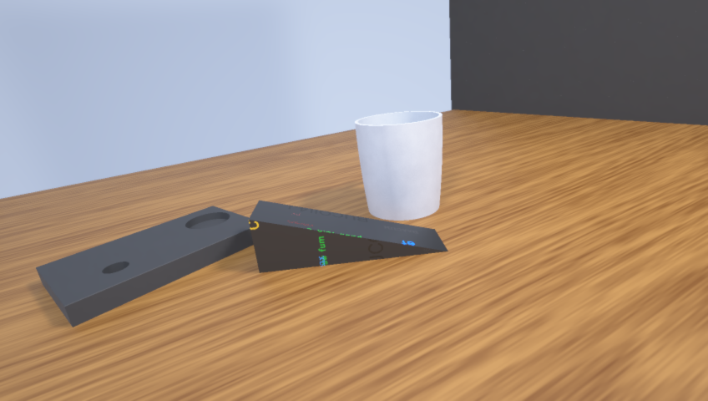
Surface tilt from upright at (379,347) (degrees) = 90
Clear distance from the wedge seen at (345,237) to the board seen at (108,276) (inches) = 0.8
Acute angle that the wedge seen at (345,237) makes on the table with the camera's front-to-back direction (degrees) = 89
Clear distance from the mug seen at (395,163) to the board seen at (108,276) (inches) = 4.6
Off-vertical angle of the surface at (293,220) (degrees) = 73
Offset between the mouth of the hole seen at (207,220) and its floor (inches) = 0.3
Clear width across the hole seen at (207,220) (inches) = 1.8
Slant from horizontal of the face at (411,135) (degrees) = 89
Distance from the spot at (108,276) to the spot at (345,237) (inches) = 7.8
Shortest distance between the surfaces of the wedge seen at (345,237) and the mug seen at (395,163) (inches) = 1.2
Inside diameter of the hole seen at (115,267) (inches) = 0.8
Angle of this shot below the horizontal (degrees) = 19
